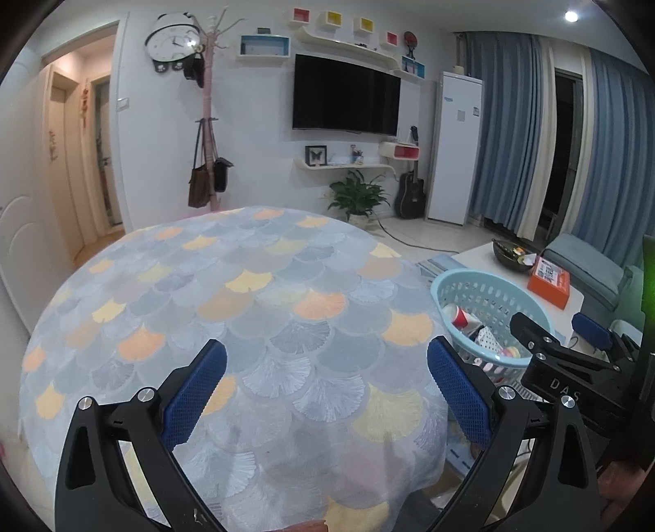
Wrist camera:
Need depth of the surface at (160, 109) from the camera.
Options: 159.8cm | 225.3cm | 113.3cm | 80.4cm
113.3cm
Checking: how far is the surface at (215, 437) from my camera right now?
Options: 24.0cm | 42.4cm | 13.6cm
13.6cm
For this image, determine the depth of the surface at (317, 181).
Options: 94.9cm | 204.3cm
204.3cm
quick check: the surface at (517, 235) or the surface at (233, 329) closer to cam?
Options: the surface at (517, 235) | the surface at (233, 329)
the surface at (233, 329)
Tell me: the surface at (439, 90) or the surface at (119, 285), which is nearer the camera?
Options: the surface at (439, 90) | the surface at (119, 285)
the surface at (119, 285)
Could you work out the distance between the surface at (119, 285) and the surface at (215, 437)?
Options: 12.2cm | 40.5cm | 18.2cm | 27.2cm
27.2cm
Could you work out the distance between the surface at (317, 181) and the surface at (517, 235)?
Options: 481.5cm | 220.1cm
220.1cm
